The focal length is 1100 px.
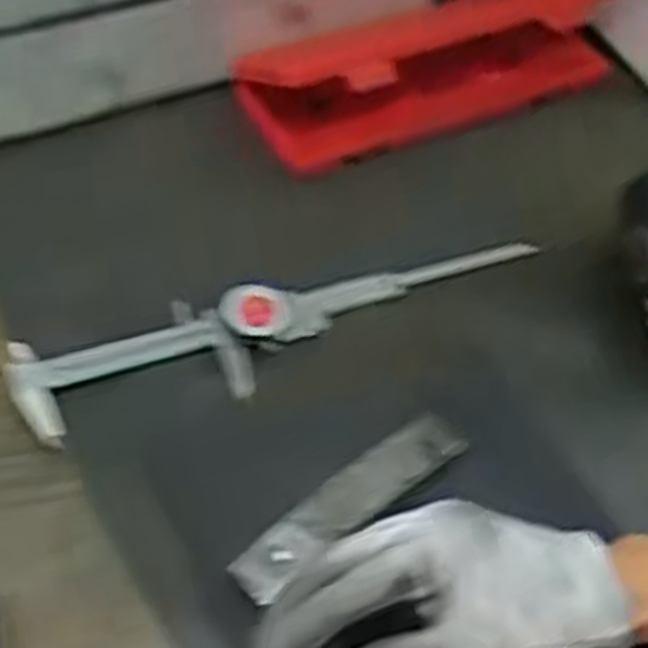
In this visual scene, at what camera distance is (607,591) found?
0.444 metres

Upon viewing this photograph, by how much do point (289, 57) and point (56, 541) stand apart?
36.7 centimetres

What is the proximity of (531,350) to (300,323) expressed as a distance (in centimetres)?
14.3

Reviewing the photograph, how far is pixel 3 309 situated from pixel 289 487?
22.0 centimetres

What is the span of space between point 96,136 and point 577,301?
1.122ft

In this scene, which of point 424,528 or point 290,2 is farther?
point 290,2

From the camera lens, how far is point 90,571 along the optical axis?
548mm

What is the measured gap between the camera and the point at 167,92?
30.54 inches

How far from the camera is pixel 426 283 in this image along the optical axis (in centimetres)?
69.2

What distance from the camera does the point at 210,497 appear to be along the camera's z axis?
594 mm

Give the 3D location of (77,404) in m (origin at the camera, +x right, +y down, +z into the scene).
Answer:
(-0.136, 0.045, 0.600)

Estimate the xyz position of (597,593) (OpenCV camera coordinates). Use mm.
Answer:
(107, 106, 443)

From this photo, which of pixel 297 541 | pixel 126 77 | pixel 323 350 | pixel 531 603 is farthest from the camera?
pixel 126 77

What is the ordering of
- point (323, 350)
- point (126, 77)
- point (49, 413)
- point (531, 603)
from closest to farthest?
point (531, 603), point (49, 413), point (323, 350), point (126, 77)

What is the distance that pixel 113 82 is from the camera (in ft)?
2.426

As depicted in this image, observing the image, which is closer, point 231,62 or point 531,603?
point 531,603

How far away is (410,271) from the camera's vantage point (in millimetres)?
690

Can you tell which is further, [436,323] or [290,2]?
[290,2]

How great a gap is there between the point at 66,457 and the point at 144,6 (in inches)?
11.83

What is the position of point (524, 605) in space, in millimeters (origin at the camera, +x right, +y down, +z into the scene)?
(77, 109, 431)

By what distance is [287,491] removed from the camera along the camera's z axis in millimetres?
603

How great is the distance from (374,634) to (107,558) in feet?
0.553

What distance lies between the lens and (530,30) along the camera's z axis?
77.1cm
